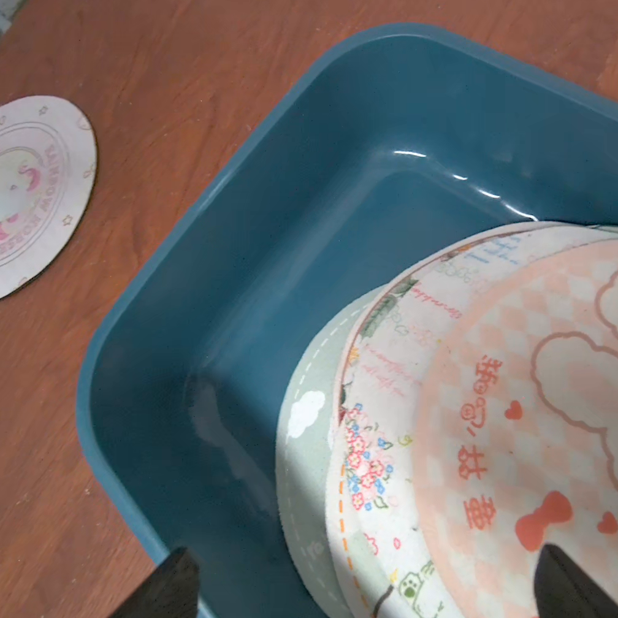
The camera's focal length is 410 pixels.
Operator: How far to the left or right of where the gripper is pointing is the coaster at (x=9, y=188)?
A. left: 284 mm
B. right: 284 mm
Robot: A
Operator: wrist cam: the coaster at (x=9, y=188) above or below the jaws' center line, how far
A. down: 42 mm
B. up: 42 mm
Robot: B
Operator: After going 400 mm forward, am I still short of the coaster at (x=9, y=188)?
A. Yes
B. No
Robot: B
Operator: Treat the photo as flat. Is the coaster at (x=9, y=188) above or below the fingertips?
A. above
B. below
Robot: A
